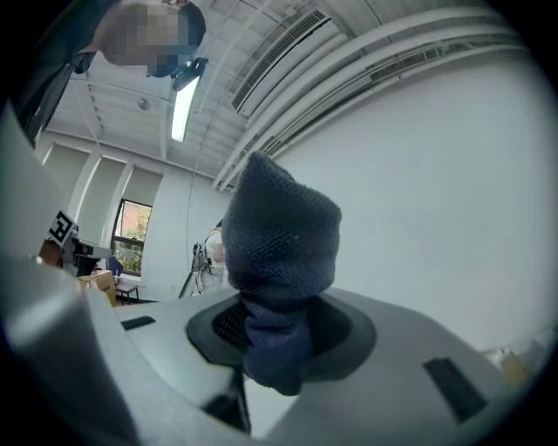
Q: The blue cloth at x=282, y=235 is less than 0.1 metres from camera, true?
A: yes
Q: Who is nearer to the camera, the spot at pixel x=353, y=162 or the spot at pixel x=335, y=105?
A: the spot at pixel x=353, y=162
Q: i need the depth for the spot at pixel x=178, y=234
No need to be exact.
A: roughly 2.0 metres
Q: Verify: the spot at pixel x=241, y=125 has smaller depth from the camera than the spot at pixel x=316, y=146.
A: no
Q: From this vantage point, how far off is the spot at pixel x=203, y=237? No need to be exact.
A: roughly 2.3 metres
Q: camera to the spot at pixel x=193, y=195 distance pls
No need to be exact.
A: roughly 2.3 metres
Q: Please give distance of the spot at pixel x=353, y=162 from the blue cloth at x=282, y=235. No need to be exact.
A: roughly 1.0 metres
